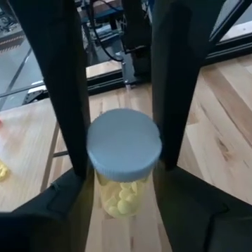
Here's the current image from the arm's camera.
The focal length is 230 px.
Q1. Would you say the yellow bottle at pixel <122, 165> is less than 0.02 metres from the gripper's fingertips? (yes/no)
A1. no

